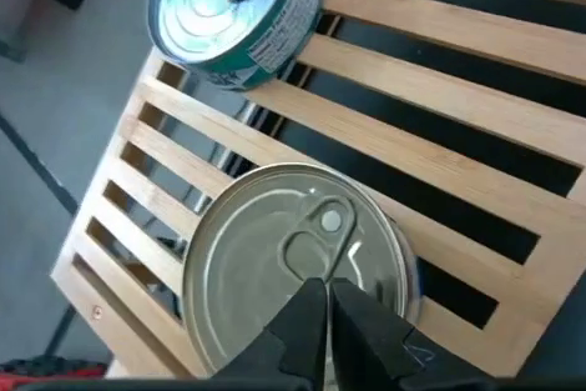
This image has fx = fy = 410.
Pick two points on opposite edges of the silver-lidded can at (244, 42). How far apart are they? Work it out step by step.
True span ≈ 7.5 cm
Opposite edges: (153, 42), (304, 42)
Span in pixels = 304 − 153 = 151 px
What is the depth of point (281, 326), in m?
0.07
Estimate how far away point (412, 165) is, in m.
0.16
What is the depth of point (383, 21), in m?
0.18
